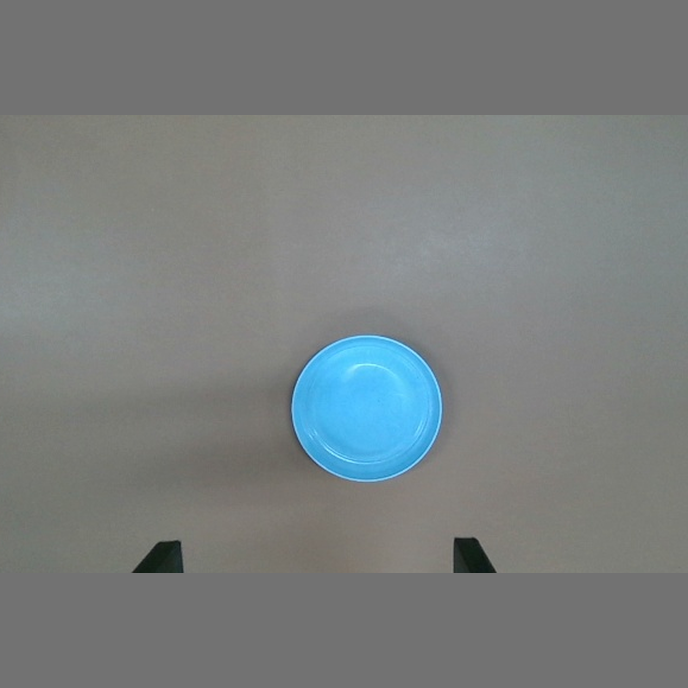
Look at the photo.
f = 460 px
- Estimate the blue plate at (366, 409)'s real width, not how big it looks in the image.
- 19.9 centimeters
